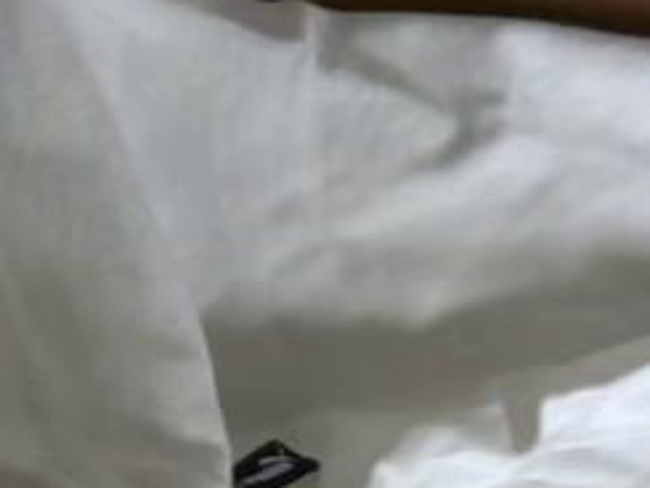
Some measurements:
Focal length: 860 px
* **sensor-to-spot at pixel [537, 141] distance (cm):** 19.6
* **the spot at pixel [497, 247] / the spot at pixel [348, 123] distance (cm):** 4.9
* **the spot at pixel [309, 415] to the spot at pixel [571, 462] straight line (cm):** 7.1
